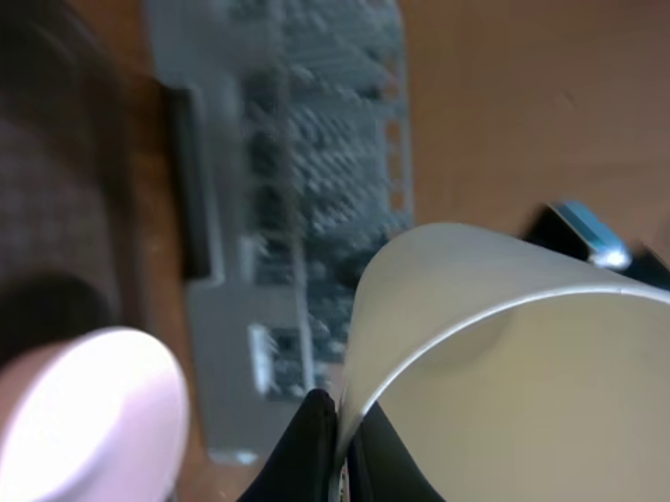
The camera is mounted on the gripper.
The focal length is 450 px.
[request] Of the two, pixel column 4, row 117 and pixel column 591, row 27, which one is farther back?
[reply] pixel column 591, row 27
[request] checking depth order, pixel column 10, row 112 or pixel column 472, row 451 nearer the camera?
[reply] pixel column 472, row 451
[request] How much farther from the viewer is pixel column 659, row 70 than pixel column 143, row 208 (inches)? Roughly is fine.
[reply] 17
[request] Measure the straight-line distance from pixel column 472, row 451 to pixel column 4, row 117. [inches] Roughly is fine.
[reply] 10
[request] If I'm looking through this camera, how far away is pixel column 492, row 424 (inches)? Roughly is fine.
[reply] 5
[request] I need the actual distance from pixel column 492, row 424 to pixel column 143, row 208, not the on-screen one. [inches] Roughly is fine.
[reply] 11
